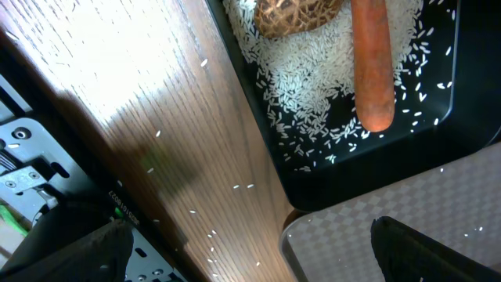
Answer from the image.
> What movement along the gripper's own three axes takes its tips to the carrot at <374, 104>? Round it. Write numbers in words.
right: four inches, up: zero inches and forward: five inches
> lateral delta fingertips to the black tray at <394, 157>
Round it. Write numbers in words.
right: five inches
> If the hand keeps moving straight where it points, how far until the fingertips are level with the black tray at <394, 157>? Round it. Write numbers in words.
six inches
